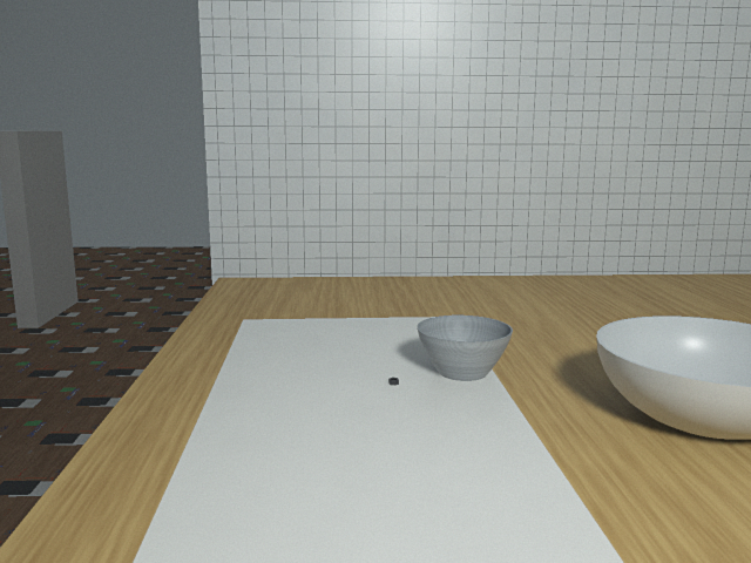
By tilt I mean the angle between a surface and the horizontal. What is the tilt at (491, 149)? Approximately 90°
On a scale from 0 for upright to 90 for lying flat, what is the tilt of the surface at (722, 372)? Approximately 46°
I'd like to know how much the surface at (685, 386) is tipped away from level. Approximately 82°
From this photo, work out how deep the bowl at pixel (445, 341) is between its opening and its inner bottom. Approximately 4.2 cm
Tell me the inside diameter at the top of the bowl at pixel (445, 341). Approximately 9.6 cm
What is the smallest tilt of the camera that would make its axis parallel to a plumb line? Approximately 77°
